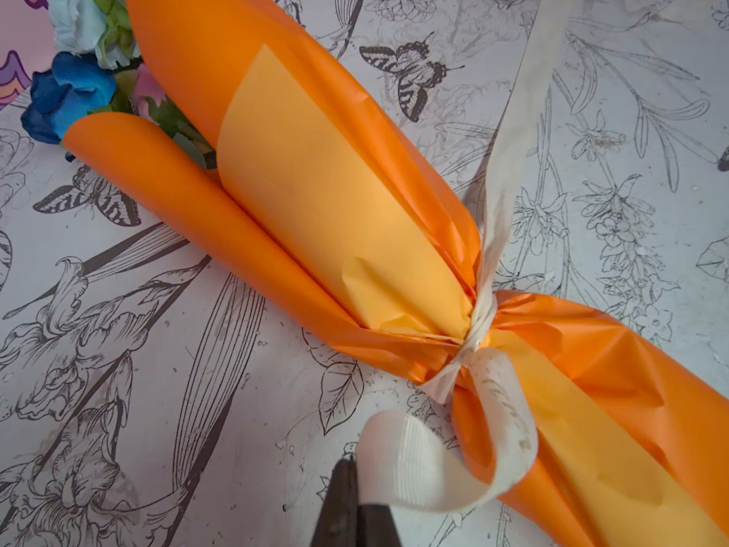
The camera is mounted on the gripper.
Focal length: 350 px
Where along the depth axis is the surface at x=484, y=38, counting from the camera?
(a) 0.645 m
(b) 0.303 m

b

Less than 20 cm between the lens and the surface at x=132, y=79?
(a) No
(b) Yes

a

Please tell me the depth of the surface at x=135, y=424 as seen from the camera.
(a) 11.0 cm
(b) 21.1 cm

b

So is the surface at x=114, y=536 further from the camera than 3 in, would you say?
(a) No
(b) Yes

b

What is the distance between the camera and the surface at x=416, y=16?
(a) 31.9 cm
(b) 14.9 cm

a

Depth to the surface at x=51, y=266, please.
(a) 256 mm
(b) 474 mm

a

